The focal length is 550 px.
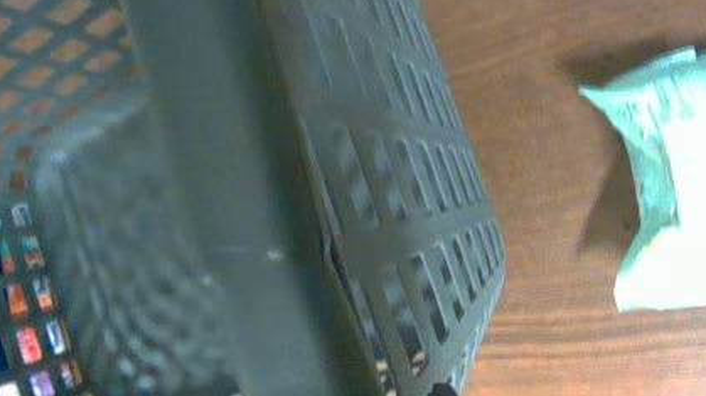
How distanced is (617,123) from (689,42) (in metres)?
0.056

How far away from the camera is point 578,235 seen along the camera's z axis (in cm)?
30.2

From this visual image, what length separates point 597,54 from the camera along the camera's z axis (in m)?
0.291

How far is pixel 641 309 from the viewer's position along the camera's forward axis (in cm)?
29.0

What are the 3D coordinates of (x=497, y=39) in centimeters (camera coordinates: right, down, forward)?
(8.4, -9.1, 31.5)

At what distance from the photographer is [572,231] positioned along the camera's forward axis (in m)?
0.303

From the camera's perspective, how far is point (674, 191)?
239 millimetres

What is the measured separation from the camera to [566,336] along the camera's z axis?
308 millimetres

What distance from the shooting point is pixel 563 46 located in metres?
0.299

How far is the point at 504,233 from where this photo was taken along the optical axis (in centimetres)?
32.0

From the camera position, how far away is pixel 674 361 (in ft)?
0.931

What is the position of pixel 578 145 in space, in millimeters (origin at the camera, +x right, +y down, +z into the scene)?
(125, -29, 299)

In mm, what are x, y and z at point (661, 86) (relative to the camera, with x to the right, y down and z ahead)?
(141, -51, 246)
